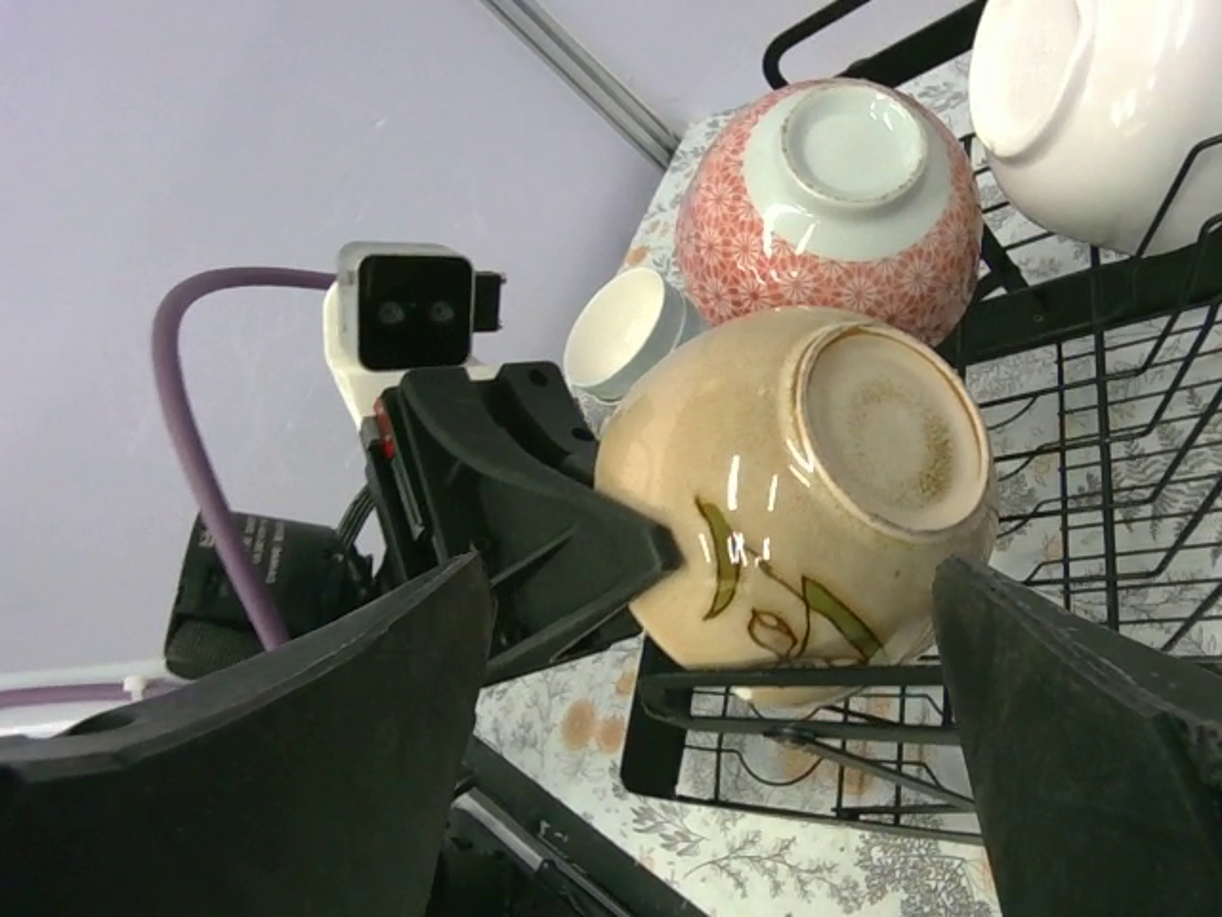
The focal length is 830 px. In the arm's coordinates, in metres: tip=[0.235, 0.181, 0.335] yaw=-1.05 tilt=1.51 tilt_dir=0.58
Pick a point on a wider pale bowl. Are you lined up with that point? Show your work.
Wider pale bowl: pixel (793, 444)
Where the gripper would land, going straight down: (907, 677)
Offset right in the image ≈ 0.000 m
Offset up in the image ≈ 0.045 m
Image right, in the arm's axes = (cos(yaw), sin(yaw)) = (cos(-1.05), sin(-1.05)) = (0.498, -0.867)
Image up, in the arm's axes = (-sin(yaw), cos(yaw)) = (0.867, 0.498)
Move = offset right · image right + offset up · image up = 0.000 · (0.498, -0.867) + 0.045 · (0.867, 0.498) = (0.039, 0.022) m
Target = tip + move = (0.235, 0.181) + (0.039, 0.022) = (0.274, 0.203) m
Length of the move = √(0.039² + 0.022²) = 0.045 m
Lined up (within 0.02 m)? 0.045 ≥ 0.02, so no
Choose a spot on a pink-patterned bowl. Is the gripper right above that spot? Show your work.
Pink-patterned bowl: pixel (827, 214)
Where the gripper would land, going straight down: (907, 677)
Offset right in the image ≈ 0.004 m
Offset up in the image ≈ 0.148 m
Image right, in the arm's axes = (cos(yaw), sin(yaw)) = (cos(-1.05), sin(-1.05)) = (0.498, -0.867)
Image up, in the arm's axes = (-sin(yaw), cos(yaw)) = (0.867, 0.498)
Move = offset right · image right + offset up · image up = 0.004 · (0.498, -0.867) + 0.148 · (0.867, 0.498) = (0.130, 0.070) m
Target = tip + move = (0.235, 0.181) + (0.130, 0.070) = (0.365, 0.251) m
Length of the move = √(0.130² + 0.070²) = 0.148 m
Lined up (within 0.02 m)? 0.148 ≥ 0.02, so no
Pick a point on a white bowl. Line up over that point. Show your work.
White bowl: pixel (1114, 81)
Where the gripper would land, going straight down: (907, 677)
Offset right in the image ≈ 0.090 m
Offset up in the image ≈ 0.133 m
Image right, in the arm's axes = (cos(yaw), sin(yaw)) = (cos(-1.05), sin(-1.05)) = (0.498, -0.867)
Image up, in the arm's axes = (-sin(yaw), cos(yaw)) = (0.867, 0.498)
Move = offset right · image right + offset up · image up = 0.090 · (0.498, -0.867) + 0.133 · (0.867, 0.498) = (0.160, -0.012) m
Target = tip + move = (0.235, 0.181) + (0.160, -0.012) = (0.395, 0.169) m
Length of the move = √(0.160² + (-0.012)²) = 0.160 m
Lined up before the move (within 0.02 m)? 0.160 ≥ 0.02, so no
